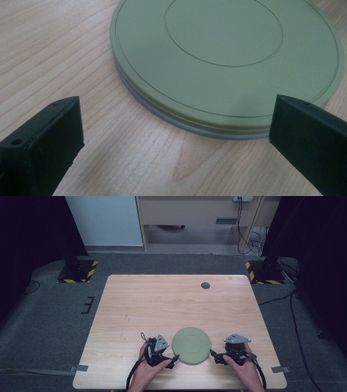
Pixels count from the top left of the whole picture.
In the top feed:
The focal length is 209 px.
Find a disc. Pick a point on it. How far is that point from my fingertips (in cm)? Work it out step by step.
Where the fingertips would meet: at (172, 106), depth ≈ 11.4 cm
Disc: at (229, 49), depth ≈ 13.5 cm
Forward = object depth - fingertip depth = 13.5 - 11.4 = 2.1 cm
Right of the fingertips ≈ 3.9 cm
Down from the fingertips ≈ -3.5 cm
Total distance = √(forward² + right² + down²) = √(2.1² + 3.9² + (-3.5)²) = 5.6 cm
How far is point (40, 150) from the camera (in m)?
0.06
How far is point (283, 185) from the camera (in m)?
0.11
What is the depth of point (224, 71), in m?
0.13
